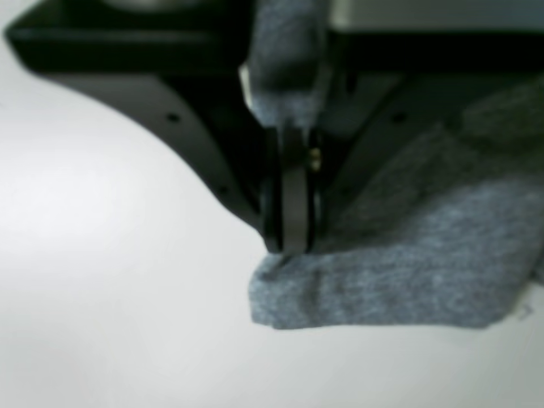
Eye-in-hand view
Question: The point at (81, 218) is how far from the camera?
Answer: 0.11 metres.

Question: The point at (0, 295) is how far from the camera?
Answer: 0.11 metres.

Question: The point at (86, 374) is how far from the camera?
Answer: 0.10 metres.

